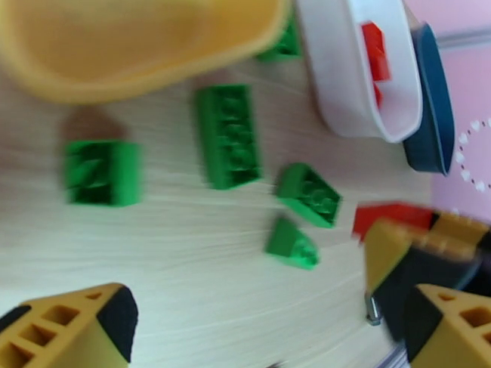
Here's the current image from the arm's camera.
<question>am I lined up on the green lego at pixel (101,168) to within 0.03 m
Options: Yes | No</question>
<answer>No</answer>
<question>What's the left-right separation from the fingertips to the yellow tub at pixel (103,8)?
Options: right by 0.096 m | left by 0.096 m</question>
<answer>left by 0.096 m</answer>
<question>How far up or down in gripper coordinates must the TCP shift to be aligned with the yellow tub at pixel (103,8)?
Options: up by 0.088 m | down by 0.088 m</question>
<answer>up by 0.088 m</answer>
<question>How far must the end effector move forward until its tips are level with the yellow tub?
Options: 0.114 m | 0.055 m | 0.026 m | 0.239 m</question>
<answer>0.114 m</answer>
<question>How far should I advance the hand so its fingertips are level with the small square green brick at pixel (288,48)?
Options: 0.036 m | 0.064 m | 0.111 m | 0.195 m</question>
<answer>0.195 m</answer>
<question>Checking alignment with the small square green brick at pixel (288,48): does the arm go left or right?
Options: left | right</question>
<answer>right</answer>
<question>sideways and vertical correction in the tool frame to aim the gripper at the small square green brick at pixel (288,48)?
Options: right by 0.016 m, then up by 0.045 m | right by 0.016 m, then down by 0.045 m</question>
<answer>right by 0.016 m, then up by 0.045 m</answer>
